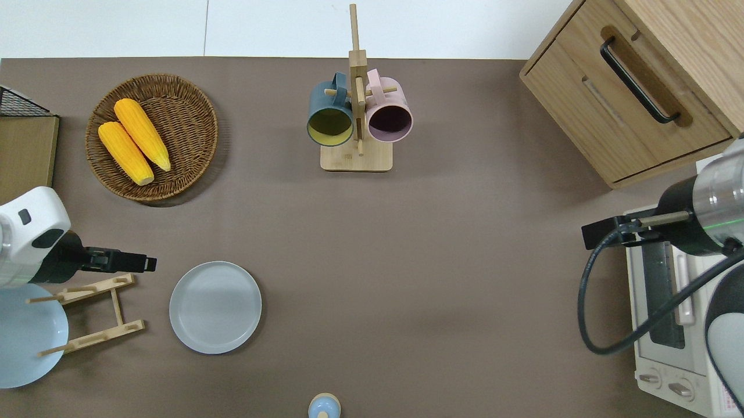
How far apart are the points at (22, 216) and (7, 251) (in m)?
0.041
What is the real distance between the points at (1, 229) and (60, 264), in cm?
8.2
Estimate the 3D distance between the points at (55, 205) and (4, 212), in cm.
5.3
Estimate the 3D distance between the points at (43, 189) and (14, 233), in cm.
5.8
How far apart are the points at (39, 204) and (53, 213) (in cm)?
2.2
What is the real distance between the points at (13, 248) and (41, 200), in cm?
6.0
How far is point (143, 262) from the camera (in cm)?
58.8
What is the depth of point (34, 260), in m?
0.469
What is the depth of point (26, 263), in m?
0.464
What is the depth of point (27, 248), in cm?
45.6
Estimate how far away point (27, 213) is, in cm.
46.2
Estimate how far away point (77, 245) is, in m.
0.532
